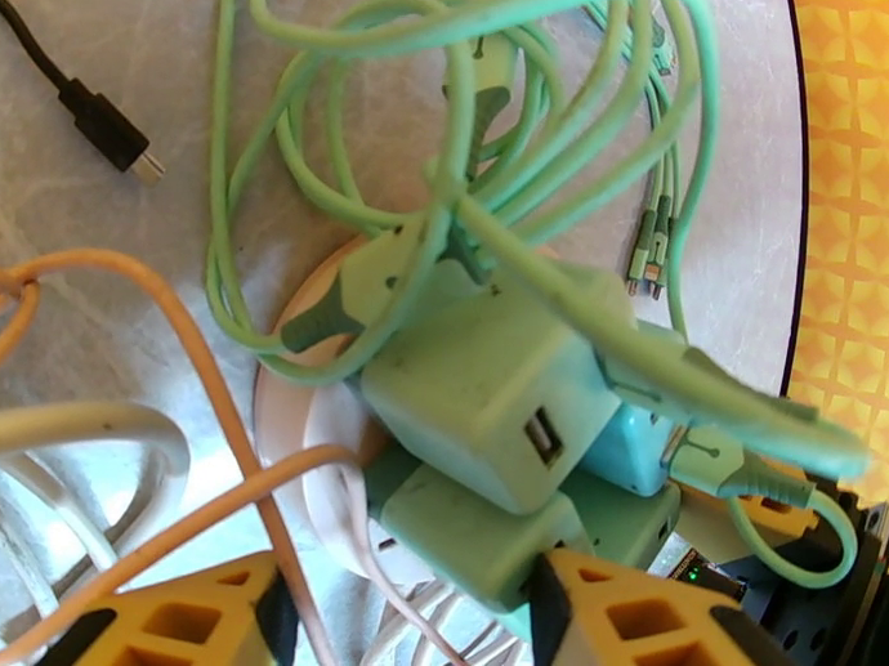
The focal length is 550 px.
Input: If a robot told to pick up whichever of the black USB lead seen at (105,128) or the plug seen at (465,528) is on the left grabbed the wrong one, which did it grab?
Output: the plug
Input: Would sliding the black USB lead seen at (105,128) rightward in the image start closing the horizontal gap to the plug seen at (465,528)?
Output: yes
Input: Which is nearer to bumping into the bottom border of the picture: the black USB lead seen at (105,128) or the plug seen at (465,528)?
Output: the plug
